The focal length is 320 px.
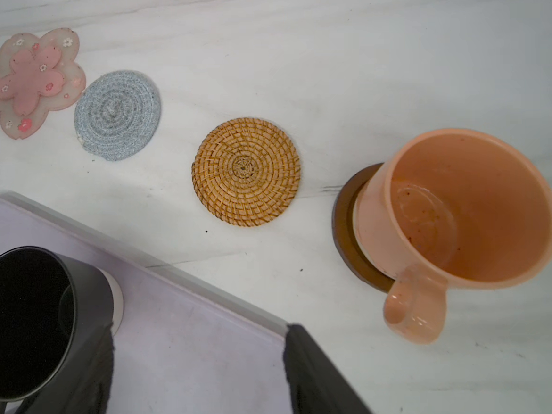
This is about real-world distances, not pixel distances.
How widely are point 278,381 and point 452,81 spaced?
0.313 metres

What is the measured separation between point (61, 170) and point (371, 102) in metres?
0.344

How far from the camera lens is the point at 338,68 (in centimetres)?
35.7

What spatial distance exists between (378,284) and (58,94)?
395mm

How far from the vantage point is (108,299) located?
0.245 m

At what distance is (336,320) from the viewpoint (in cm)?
30.2

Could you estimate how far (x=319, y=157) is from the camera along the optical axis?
1.093ft

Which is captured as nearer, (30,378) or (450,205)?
(30,378)

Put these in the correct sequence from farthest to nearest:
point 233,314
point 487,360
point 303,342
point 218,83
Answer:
point 218,83
point 487,360
point 233,314
point 303,342

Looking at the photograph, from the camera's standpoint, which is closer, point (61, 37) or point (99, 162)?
point (99, 162)

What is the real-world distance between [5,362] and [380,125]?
1.224ft

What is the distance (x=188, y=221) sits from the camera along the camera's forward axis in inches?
12.22

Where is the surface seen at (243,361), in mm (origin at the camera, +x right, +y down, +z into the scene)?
(-32, 121, 287)

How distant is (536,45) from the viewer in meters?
0.371

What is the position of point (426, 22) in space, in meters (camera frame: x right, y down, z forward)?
(0.157, -0.188, 0.374)

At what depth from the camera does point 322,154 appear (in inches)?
13.14

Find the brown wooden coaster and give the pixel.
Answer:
(342, 216)

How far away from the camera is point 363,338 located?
30.1cm

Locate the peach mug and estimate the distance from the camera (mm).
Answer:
(455, 211), 300 mm
